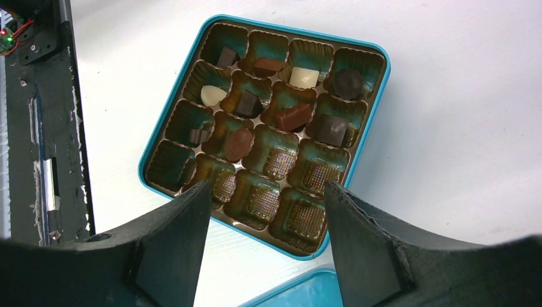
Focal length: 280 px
Q1. Tell me the gap between the fingertips and the dark square at 332,124. In mm, please. Digits only.
A1. 126

Q2. Horizontally speaking, is the teal box at 256,180 right of the tool tip?
A2. nope

Q3. Looking at this photo, what's the depth of the teal box at 256,180 in mm? Digits only.
A3. 264

